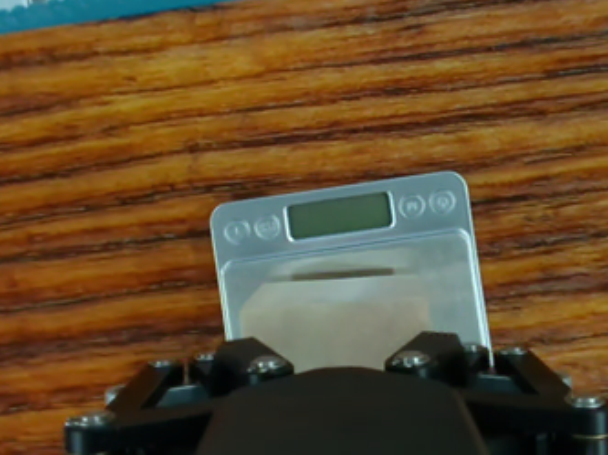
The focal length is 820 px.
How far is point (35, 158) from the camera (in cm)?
34.9
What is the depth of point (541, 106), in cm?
34.2
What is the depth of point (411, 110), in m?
0.344
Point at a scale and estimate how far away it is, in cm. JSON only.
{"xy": [347, 264], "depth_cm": 33.3}
